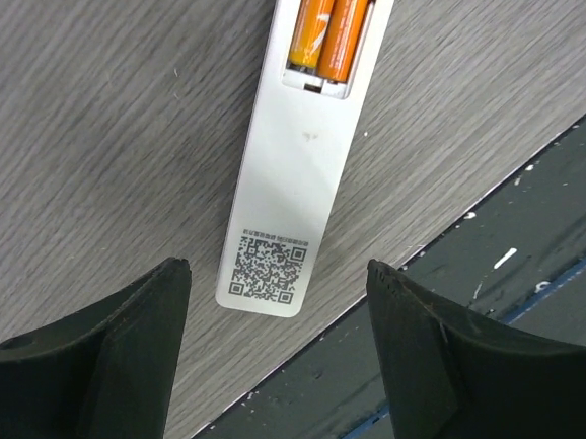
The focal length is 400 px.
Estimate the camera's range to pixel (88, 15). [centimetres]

13.4cm.

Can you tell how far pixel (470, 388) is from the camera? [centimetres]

6.8cm.

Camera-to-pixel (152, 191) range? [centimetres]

15.8cm.

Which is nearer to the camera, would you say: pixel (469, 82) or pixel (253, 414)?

Pixel (469, 82).

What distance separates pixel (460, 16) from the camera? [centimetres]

14.6cm.

